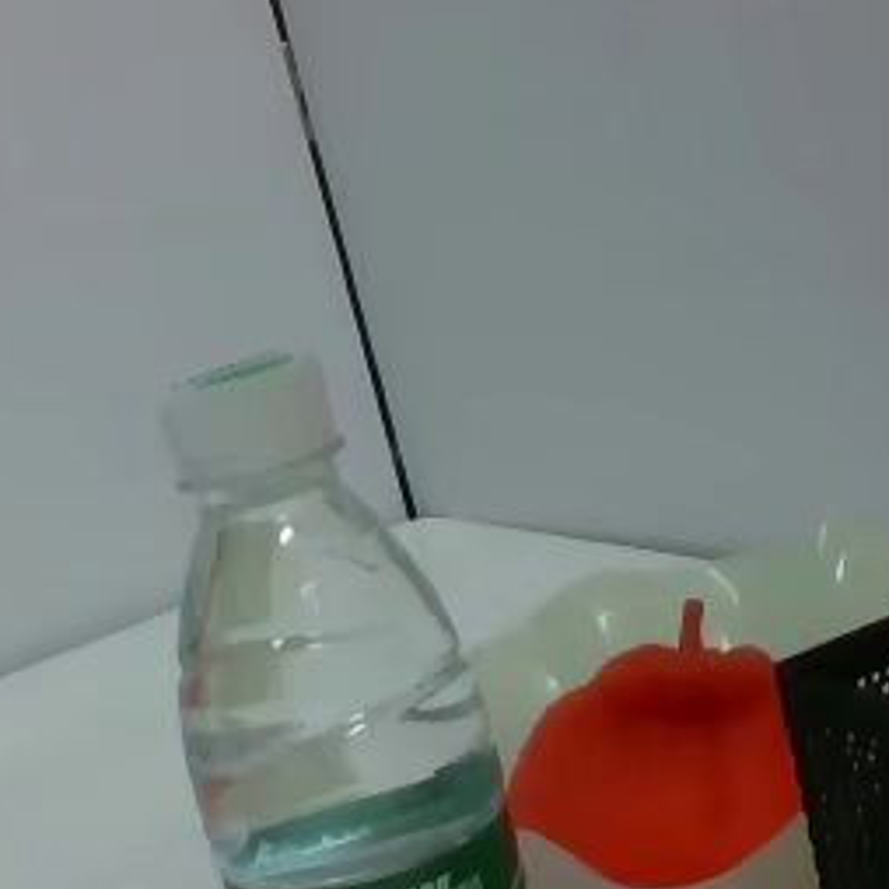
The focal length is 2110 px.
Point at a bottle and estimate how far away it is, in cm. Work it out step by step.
Location: (344, 761)
Endpoints: (213, 840), (495, 760)
Apparent span = √((495 − 213)² + (840 − 760)²) = 293 px
Real span ≈ 5.7 cm
Distance from the camera = focal length × real span ÷ apparent span = 2110 × 5.7 ÷ 293 = 41.0 cm
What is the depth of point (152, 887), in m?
0.650
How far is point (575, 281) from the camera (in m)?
0.843
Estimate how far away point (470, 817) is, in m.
0.407
